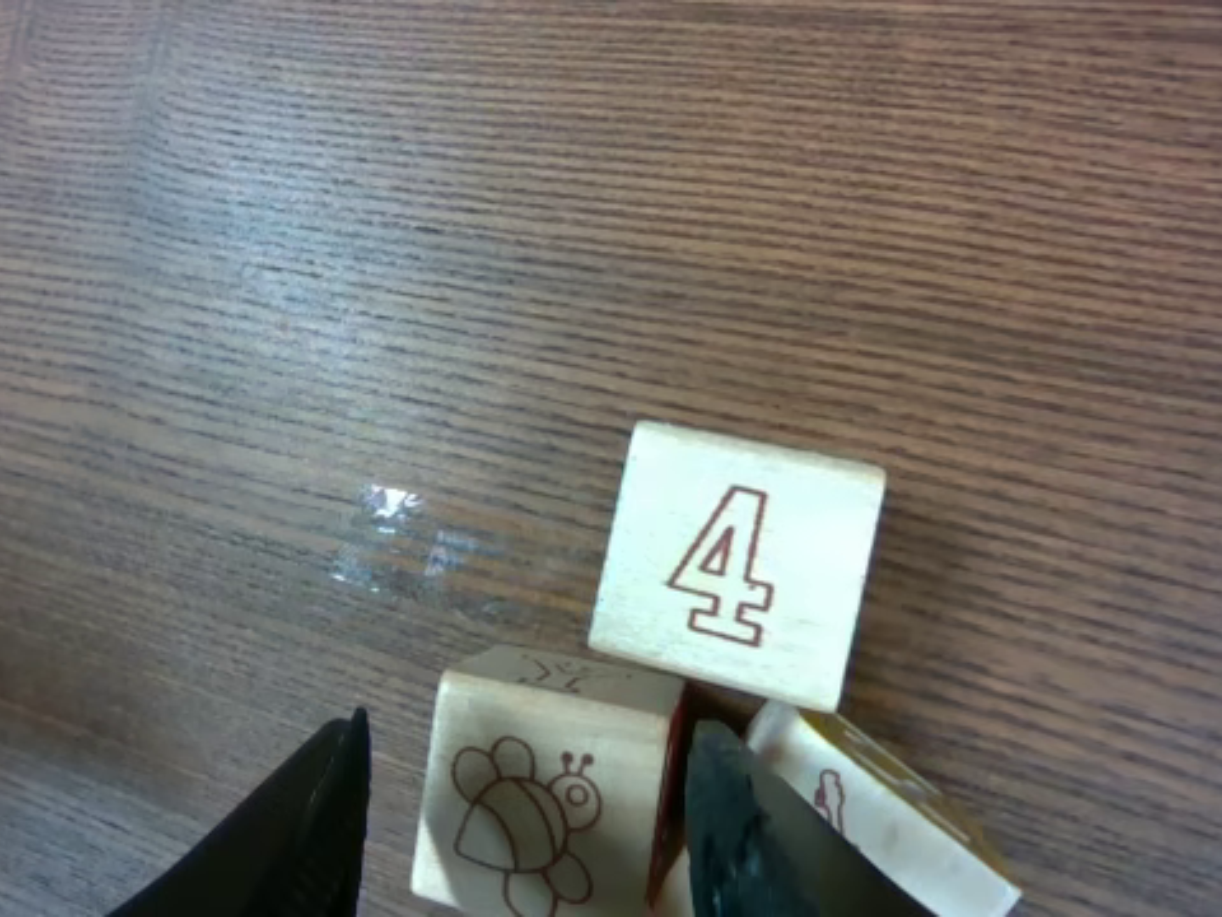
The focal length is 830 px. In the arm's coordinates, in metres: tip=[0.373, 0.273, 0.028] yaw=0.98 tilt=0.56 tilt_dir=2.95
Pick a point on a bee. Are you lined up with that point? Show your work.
Bee: pixel (523, 767)
Going straight down, the gripper lands at: (541, 742)
Offset right in the image ≈ -0.002 m
Offset up in the image ≈ -0.003 m
Image right, in the arm's axes = (cos(yaw), sin(yaw)) = (cos(0.98), sin(0.98)) = (0.557, 0.830)
Image up, in the arm's axes = (-sin(yaw), cos(yaw)) = (-0.830, 0.557)
Move = offset right × image right + offset up × image up = -0.002 × (0.557, 0.830) + (-0.003) × (-0.830, 0.557) = (0.001, -0.003) m
New position = tip + move = (0.373, 0.273) + (0.001, -0.003) = (0.374, 0.270) m
Distance to move = √(0.001² + (-0.003)²) = 0.003 m
Lined up (within 0.02 m)? 0.003 < 0.02, so yes
